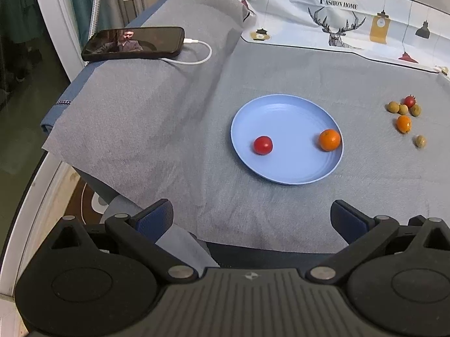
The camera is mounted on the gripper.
For a loop over y counting down from height-1 in top-left-origin pixel coordinates, which is reached first, the brown-green round fruit at (393,107) or the phone?
Answer:
The brown-green round fruit
If a hand at the photo's centre reaches for the brown-green round fruit at (393,107), does it go left or right?
Answer:
Right
If this photo were printed and then turned round through a full circle, which side would the orange at (329,139) be on, right or left?
Answer:
Right
Which of the red tomato at (263,145) or the phone would come nearer the other if slid leftward in the camera's view?
Answer:
The red tomato
Scanning the photo from the right edge inward, does the orange at (329,139) show up later than the phone?
Answer:
No
